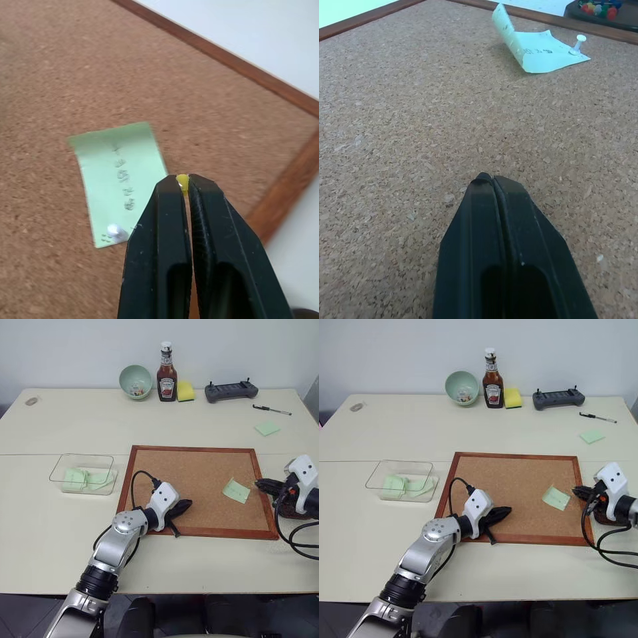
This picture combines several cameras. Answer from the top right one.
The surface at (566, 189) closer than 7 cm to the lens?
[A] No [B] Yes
A

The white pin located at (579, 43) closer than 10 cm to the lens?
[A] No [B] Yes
A

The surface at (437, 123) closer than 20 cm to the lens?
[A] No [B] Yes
B

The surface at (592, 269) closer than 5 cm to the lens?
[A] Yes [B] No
B

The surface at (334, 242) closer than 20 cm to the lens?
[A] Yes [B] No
A

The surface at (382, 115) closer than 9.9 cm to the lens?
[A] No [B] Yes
A

